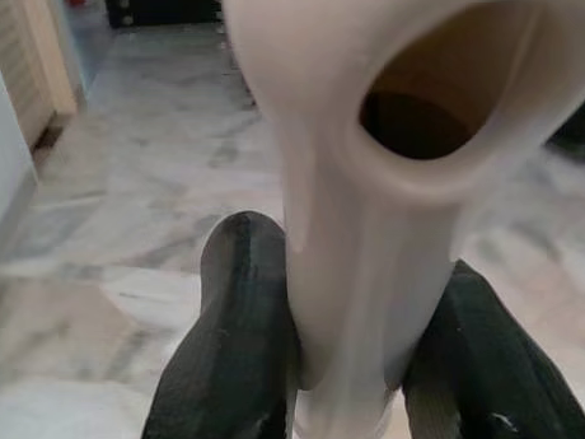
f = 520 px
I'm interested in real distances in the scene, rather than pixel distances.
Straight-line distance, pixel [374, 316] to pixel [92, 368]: 116.8 cm.
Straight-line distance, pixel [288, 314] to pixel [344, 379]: 1.5 cm.
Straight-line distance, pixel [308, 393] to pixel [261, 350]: 2.2 cm.
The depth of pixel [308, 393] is 8.3 cm.
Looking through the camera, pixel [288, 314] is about 7.3 cm away.
